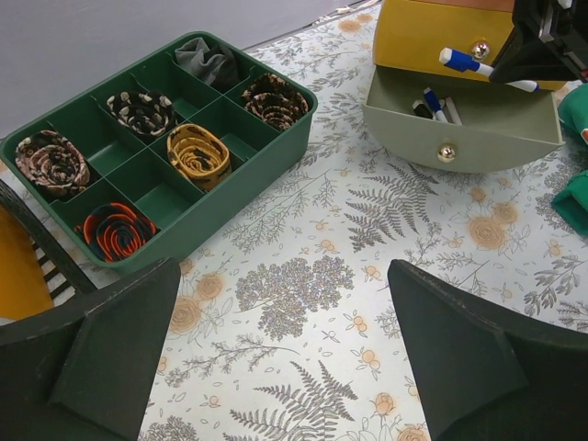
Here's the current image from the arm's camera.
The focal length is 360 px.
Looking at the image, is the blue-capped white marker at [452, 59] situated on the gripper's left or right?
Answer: right
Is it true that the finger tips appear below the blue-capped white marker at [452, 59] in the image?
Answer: yes
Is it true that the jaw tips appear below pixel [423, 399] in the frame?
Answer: no
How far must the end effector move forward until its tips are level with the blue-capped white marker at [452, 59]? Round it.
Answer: about 0.27 m
